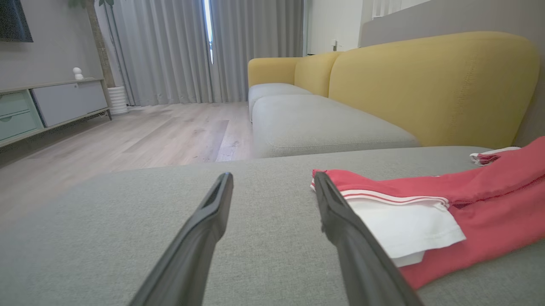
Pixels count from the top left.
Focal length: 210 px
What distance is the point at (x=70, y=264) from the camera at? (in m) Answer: 0.21 m
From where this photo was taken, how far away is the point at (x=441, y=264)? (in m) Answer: 0.19 m
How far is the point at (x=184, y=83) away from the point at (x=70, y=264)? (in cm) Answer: 371 cm
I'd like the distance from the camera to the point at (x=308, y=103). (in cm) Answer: 114 cm
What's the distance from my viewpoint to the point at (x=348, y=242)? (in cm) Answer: 7 cm
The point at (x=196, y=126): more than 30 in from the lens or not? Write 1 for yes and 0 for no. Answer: 1
